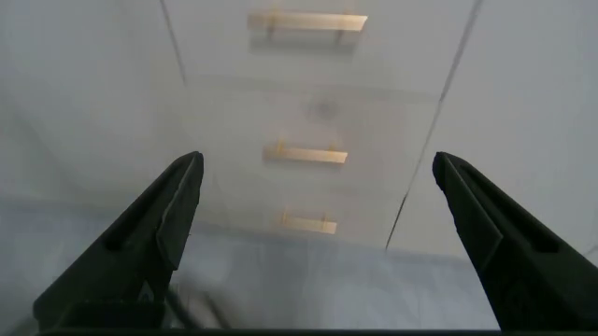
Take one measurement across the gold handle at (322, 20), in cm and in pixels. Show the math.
Actual span ~ 15.4 cm
Edges: (248, 19), (364, 21)
Span in the image = sqrt((364 - 248)**2 + (21 - 19)**2) = 116 px
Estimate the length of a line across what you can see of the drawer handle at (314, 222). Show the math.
Actual span ~ 12.9 cm
Edges: (281, 218), (336, 225)
Span in the image = sqrt((336 - 281)**2 + (225 - 218)**2) = 55 px
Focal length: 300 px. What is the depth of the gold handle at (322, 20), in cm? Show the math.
Distance = focal length * actual span / span in the image = 300 * 15.4 / 116 = 39.8 cm
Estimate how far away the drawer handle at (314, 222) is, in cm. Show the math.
Distance = focal length * actual span / span in the image = 300 * 12.9 / 55 = 70.4 cm
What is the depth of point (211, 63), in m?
0.461
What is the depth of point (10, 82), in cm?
56.0
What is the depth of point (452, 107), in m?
0.460
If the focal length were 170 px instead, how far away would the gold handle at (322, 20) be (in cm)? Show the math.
Distance = focal length * actual span / span in the image = 170 * 15.4 / 116 = 22.6 cm
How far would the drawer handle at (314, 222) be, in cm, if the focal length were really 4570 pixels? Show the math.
Distance = focal length * actual span / span in the image = 4570 * 12.9 / 55 = 1071.9 cm
